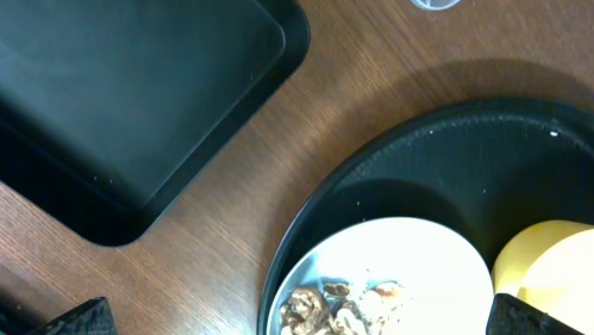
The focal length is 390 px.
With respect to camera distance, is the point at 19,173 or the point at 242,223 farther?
the point at 242,223

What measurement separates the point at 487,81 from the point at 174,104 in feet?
0.739

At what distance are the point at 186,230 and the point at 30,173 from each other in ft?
0.339

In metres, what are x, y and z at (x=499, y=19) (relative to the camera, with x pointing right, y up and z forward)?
(0.145, 0.106, 0.276)

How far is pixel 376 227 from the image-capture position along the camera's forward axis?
0.285 metres

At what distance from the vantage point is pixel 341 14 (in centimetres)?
26.1

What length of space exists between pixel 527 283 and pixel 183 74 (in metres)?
0.299

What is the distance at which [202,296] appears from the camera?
29.7cm

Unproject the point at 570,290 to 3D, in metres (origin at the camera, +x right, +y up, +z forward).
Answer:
(0.217, -0.097, 0.296)

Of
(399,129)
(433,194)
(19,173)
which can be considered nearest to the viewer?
(19,173)

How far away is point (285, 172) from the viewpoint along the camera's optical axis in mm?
282

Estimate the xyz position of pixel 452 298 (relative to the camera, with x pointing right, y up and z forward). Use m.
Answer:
(0.129, -0.109, 0.313)

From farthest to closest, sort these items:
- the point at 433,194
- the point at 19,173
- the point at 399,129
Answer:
1. the point at 433,194
2. the point at 399,129
3. the point at 19,173

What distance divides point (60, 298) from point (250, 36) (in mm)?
234

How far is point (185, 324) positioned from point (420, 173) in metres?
0.218

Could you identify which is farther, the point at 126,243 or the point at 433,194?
the point at 433,194

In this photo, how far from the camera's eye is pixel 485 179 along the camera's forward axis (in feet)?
0.992

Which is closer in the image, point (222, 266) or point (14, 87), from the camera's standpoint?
point (14, 87)

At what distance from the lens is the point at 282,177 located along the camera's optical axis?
283 mm

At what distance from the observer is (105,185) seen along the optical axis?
0.868 feet

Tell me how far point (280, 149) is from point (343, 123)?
49 millimetres

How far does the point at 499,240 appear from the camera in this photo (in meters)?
0.318

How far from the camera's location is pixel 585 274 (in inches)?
11.51
